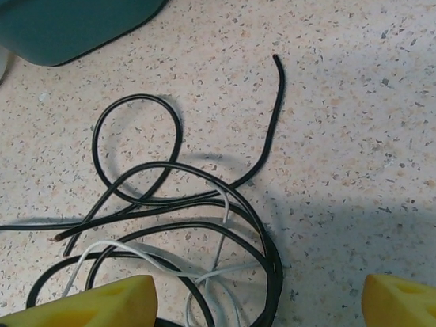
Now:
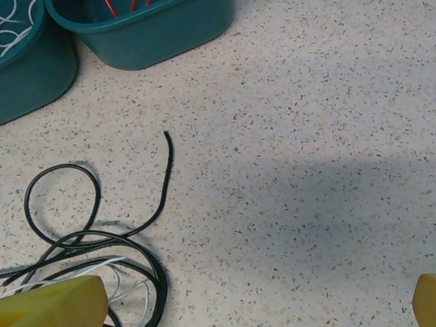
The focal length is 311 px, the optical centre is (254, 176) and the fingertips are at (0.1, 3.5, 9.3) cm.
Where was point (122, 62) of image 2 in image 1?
out of view
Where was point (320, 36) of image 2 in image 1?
out of view
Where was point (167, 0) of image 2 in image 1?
out of view
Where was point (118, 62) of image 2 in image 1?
out of view
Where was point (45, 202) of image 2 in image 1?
[118, 142]
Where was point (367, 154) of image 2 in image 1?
out of view
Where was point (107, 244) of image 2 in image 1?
[184, 205]
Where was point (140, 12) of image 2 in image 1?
out of view
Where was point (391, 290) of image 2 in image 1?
out of view
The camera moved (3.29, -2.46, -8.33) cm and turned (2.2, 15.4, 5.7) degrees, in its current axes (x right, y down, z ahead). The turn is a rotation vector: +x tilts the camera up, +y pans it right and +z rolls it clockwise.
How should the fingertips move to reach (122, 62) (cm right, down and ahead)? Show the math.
In image 1: out of view, so can't triangulate
Depth by eye ≈ 28.0 cm
Right of the camera ≈ -12.0 cm
Down from the camera ≈ -10.4 cm
From the fingertips = (right, down, depth) - fingertips = (-12.0, -10.4, 28.0) - (0.1, 3.5, 9.3) = (-12.1, -13.9, 18.7) cm
Between the fingers? no
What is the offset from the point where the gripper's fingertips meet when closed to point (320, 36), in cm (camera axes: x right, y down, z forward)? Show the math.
In image 1: out of view, so can't triangulate
Depth by eye ≈ 29.4 cm
Right of the camera = (x - centre x) · depth / focal length = (320 - 254) · 29.4 / 311 = 6.2 cm
Down from the camera = (y - centre y) · depth / focal length = (36 - 176) · 29.4 / 311 = -13.2 cm
From the fingertips = (right, down, depth) - fingertips = (6.2, -13.2, 29.4) - (0.1, 3.5, 9.3) = (6.1, -16.7, 20.1) cm
Between the fingers? no
